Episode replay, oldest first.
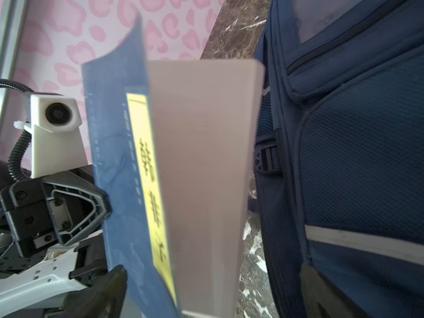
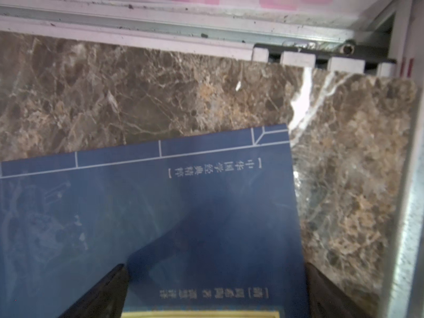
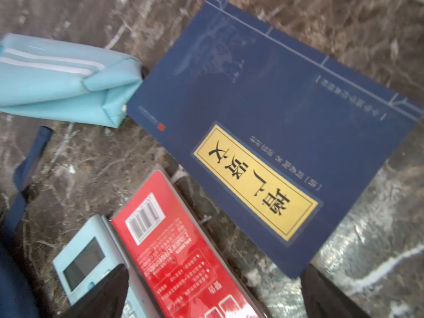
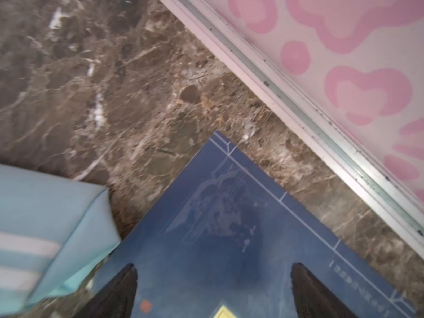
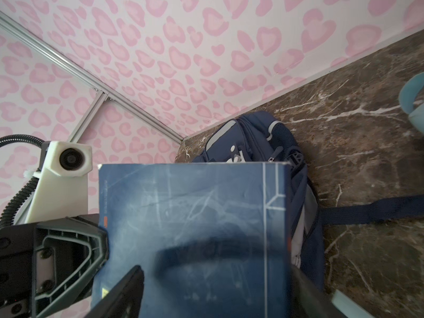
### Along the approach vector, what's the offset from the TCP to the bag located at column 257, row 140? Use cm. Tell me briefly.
29.5 centimetres ahead.

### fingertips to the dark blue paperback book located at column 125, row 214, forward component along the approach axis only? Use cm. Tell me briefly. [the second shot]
Approximately 1.4 centimetres.

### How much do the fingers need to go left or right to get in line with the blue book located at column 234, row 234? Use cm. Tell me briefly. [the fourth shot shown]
About 1.9 centimetres right.

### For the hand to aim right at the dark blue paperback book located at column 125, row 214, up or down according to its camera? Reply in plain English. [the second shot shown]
Up, toward the dark blue paperback book located at column 125, row 214.

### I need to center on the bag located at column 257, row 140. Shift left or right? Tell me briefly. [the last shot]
Confirmed: right.

